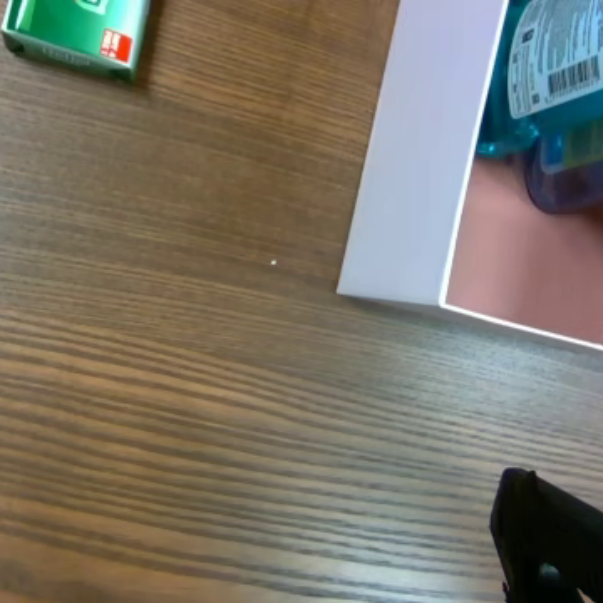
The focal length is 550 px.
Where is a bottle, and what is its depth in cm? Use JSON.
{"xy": [600, 57], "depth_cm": 22.0}
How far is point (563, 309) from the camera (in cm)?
33.2
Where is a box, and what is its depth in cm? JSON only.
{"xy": [84, 34], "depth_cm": 23.2}
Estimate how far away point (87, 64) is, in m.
0.245
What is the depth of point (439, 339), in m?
0.313
